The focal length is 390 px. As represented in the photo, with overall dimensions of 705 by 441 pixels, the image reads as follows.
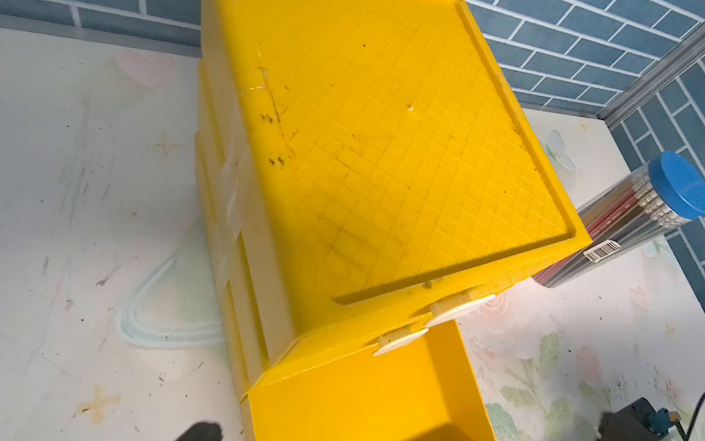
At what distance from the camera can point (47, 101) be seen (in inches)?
15.67

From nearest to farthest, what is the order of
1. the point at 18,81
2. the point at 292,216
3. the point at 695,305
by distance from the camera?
the point at 292,216 < the point at 18,81 < the point at 695,305

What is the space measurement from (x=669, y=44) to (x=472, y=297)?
72.9cm

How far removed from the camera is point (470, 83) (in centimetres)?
25.4

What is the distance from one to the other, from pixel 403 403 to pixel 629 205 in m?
0.29

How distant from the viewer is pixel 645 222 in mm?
362

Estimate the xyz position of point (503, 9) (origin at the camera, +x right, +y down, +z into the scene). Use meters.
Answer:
(0.209, -0.271, 0.506)

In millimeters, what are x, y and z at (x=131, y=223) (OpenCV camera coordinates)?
(-187, 1, 375)

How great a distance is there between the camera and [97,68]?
1.400 ft

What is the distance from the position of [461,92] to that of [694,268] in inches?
27.37

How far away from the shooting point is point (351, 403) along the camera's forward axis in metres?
0.36

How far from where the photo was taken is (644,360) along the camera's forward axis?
0.50m

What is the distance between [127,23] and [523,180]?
0.46 metres

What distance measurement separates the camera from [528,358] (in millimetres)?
442

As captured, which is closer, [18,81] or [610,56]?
[18,81]

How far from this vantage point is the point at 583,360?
46.7cm

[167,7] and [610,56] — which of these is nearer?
[167,7]

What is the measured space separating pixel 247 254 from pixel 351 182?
7.0cm

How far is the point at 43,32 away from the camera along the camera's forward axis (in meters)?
0.44

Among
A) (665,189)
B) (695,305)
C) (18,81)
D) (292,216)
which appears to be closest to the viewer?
(292,216)

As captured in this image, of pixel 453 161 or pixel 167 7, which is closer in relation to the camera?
pixel 453 161

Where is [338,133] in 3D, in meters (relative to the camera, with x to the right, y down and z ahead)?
(-0.006, -0.041, 0.200)
